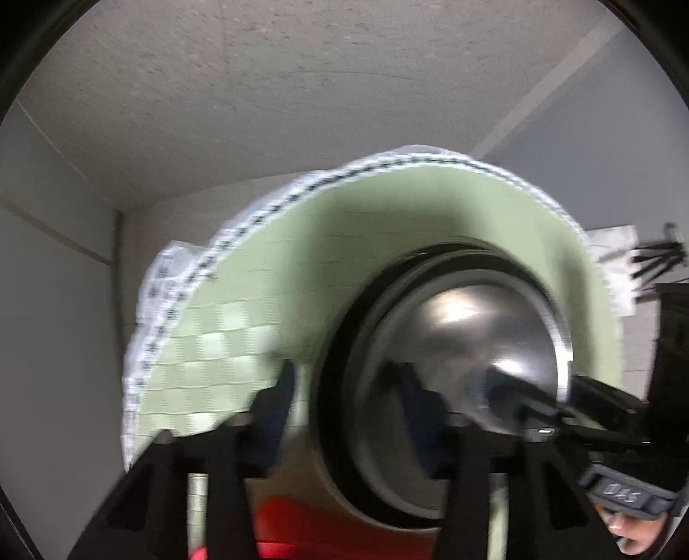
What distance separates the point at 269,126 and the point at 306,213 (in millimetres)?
784

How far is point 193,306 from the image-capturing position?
0.18 meters

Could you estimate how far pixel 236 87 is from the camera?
1.786ft

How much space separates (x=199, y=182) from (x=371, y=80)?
0.78 meters

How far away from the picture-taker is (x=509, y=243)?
8.54 inches

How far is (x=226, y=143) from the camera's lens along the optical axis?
76.7 cm

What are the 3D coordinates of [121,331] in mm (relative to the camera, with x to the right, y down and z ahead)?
(-1068, 184, 949)

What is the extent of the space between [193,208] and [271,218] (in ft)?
3.83

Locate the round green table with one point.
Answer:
(267, 309)

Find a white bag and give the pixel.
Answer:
(612, 241)

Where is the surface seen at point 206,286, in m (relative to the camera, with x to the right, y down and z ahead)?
(-0.100, -0.005, 0.178)

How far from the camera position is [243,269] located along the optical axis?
0.18 meters

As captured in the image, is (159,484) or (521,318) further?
(521,318)

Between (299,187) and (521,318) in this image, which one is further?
(299,187)

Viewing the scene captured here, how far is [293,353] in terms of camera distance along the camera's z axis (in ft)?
0.62

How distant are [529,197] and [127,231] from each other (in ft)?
5.07

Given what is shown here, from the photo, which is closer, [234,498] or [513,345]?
[234,498]

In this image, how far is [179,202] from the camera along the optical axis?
1.07m

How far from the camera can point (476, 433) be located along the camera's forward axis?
6.7 centimetres
